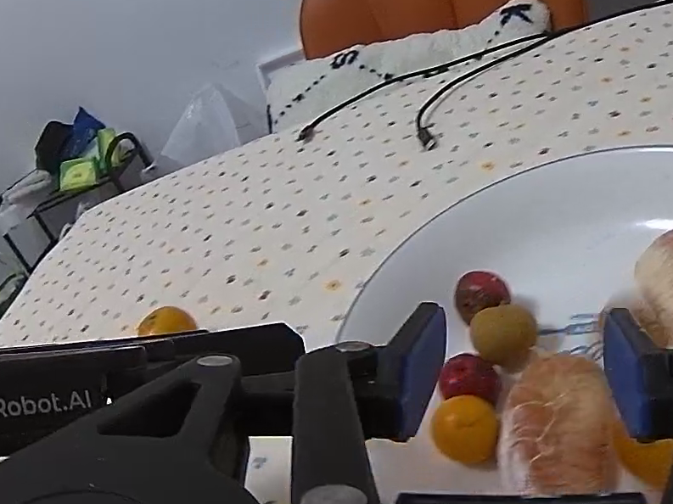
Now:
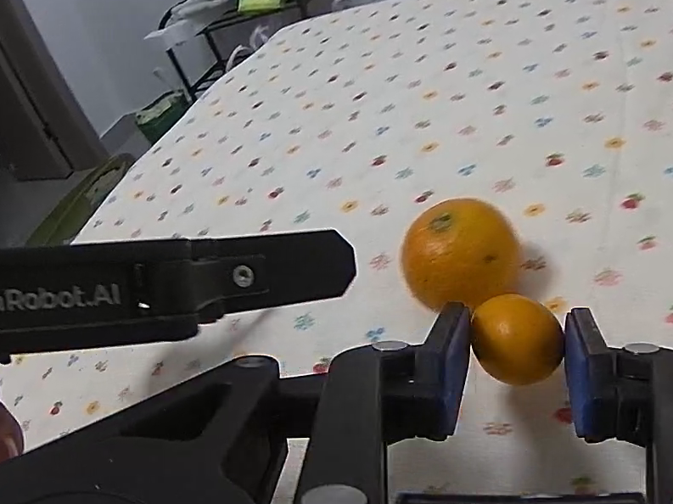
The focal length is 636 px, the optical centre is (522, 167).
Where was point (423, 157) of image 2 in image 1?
[164, 291]
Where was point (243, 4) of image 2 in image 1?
[63, 184]
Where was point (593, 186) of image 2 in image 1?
[247, 291]
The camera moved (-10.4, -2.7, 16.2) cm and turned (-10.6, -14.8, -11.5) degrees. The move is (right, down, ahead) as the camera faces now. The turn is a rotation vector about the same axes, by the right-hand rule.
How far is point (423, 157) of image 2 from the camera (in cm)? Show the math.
Match in image 1: (164, 291)
Lens distortion: too large to triangulate
Depth by eye ≈ 29.1 cm
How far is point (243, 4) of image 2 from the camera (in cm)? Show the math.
Match in image 1: (63, 184)
Lens distortion: too large to triangulate
Depth by eye ≈ 168.2 cm
